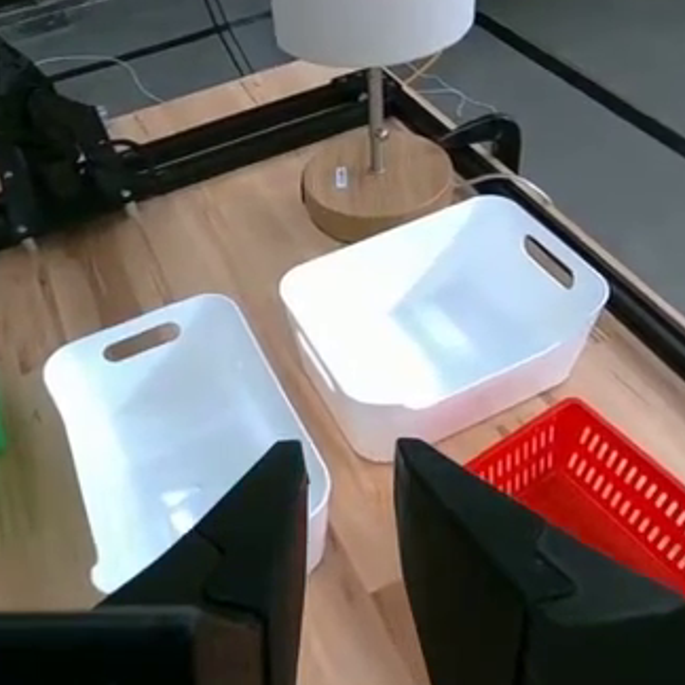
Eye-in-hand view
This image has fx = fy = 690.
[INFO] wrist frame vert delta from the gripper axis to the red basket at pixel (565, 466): Down by 17.4 centimetres.
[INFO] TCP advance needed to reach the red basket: 29.9 centimetres.
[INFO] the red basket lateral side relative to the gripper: Right.
